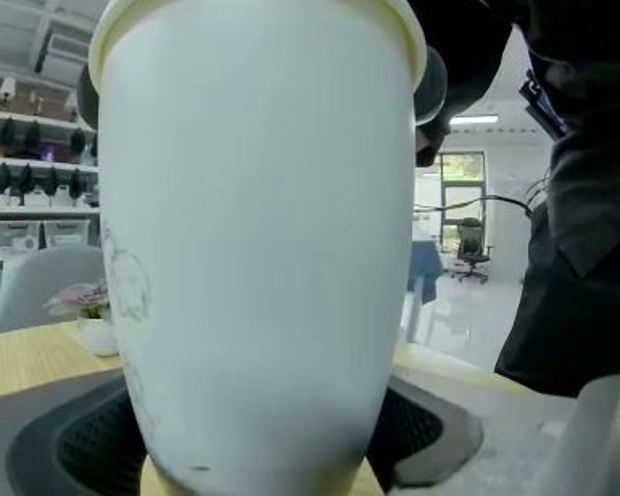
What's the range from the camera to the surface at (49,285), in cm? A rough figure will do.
37
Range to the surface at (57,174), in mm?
1486
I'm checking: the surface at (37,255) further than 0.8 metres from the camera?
no
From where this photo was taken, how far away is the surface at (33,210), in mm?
1273
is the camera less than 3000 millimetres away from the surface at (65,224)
yes
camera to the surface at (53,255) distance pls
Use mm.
403
